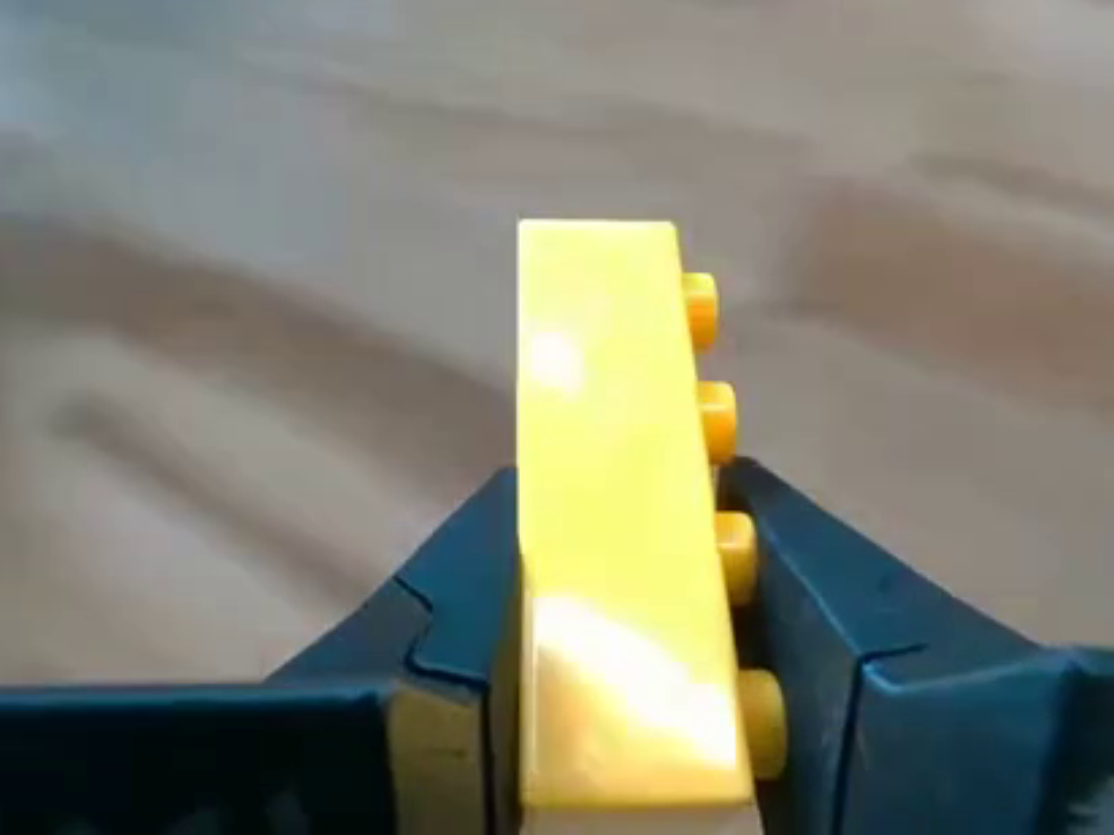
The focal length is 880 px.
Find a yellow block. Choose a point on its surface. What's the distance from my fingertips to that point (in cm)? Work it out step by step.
Where the fingertips would meet: at (618, 503), depth ≈ 10.9 cm
Yellow block: at (631, 709), depth ≈ 7.5 cm
Ahead = object depth - fingertip depth = 7.5 - 10.9 = -3.4 cm
Right of the fingertips ≈ -0.2 cm
Down from the fingertips ≈ 1.2 cm
Total distance = √(ahead² + right² + down²) = √((-3.4)² + (-0.2)² + 1.2²) = 3.6 cm
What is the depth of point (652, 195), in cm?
24.3
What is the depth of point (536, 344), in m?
0.10
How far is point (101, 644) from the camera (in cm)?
31.8
